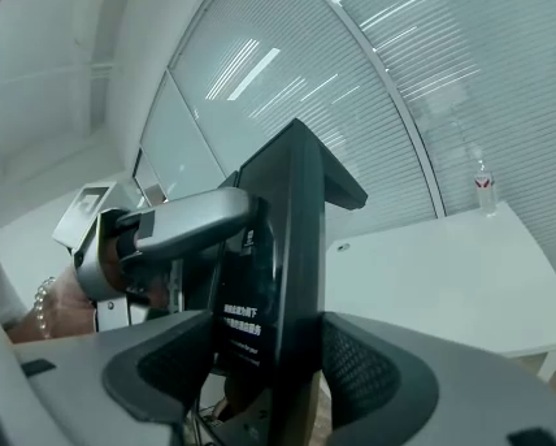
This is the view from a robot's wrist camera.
Prompt: Estimate depth: point 194,167. [cm] Reply in plain English.
Response: Roughly 147.0 cm from the viewpoint.

Prompt: Point 233,307 or point 364,276: which one is farther away from the camera? Reply in plain English.
Response: Farther: point 364,276

Prompt: Can you measure point 194,167 to point 299,176 in cm? Reply in plain English.
Response: I'd say 158.7 cm.

Prompt: Report the depth difference of point 231,94 with respect to point 357,354. [cm] Reply in plain English.
Response: Estimated 92.2 cm.

Prompt: Is point 299,176 less than 20 cm out from the lens?
Response: Yes.

Prompt: Point 377,108 closer than 50 cm to the lens?
Response: No.

Prompt: Any idea how far point 233,307 is from point 357,354 in cm? Reply in plain English.
Response: 6.8 cm or so.

